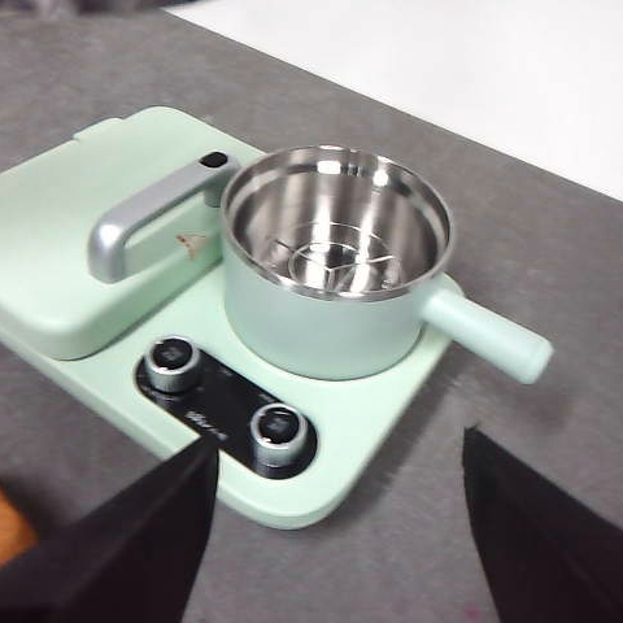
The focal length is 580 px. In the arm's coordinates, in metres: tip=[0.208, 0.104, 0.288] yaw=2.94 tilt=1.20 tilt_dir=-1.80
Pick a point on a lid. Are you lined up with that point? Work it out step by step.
Lid: pixel (20, 245)
Where the gripper would land if lowered vertically: below the image
Gap right in the image ≈ -0.209 m
Gap up in the image ≈ 0.258 m
Image right, in the arm's axes = (cos(yaw), sin(yaw)) = (cos(2.94), sin(2.94)) = (-0.980, 0.200)
Image up, in the arm's axes = (-sin(yaw), cos(yaw)) = (-0.200, -0.980)
Move = gap right · image right + gap up · image up = -0.209 · (-0.980, 0.200) + 0.258 · (-0.200, -0.980) = (0.153, -0.295) m
Target = tip + move = (0.208, 0.104) + (0.153, -0.295) = (0.361, -0.191) m
Distance to move = √(0.153² + (-0.295)²) = 0.332 m
Lined up (within 0.02 m)? 0.332 ≥ 0.02, so no
